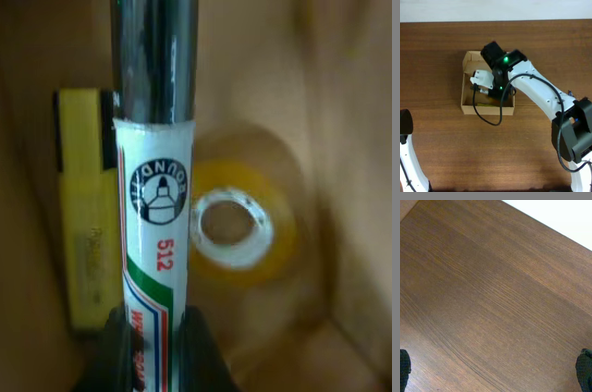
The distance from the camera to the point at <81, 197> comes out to one hundred fifty-two millimetres.
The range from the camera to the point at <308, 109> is one hundred sixty-nine millimetres.
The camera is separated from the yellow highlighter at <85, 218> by one hundred fifty-five millimetres.
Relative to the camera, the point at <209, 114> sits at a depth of one hundred sixty-five millimetres.
